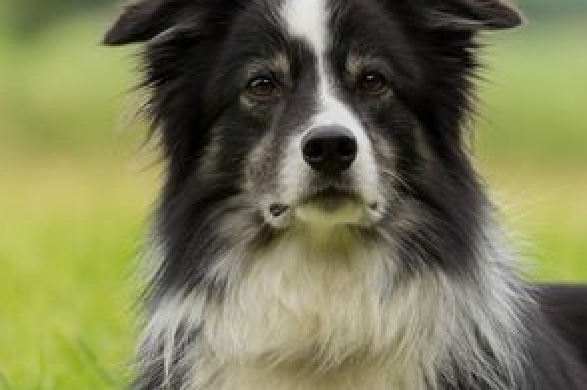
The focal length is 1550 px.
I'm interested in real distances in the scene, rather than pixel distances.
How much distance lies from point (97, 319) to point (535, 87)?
15282 millimetres

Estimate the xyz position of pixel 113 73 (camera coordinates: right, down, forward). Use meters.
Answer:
(-2.46, -1.67, 21.16)

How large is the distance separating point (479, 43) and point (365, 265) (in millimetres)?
774

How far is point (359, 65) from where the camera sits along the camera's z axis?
4.07 metres

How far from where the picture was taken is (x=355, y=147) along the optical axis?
12.6ft

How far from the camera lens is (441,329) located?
4035 mm

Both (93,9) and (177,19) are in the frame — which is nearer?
(177,19)

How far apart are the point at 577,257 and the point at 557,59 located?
44.4 feet

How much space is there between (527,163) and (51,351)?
533 inches

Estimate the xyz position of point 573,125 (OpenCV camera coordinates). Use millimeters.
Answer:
(3722, -930, 20860)

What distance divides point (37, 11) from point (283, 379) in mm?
16439

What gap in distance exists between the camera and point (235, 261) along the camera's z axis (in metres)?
4.11

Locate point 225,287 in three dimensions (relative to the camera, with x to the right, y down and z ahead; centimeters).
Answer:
(-18, 24, 408)

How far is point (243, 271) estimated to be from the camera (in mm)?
4093

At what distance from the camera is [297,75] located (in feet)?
13.3

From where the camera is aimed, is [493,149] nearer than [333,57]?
No

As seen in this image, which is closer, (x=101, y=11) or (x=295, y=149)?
(x=295, y=149)

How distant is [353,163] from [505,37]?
1.34 meters

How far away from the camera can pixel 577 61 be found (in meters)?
22.2

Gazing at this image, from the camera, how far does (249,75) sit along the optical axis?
4126mm

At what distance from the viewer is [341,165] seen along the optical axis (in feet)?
12.7
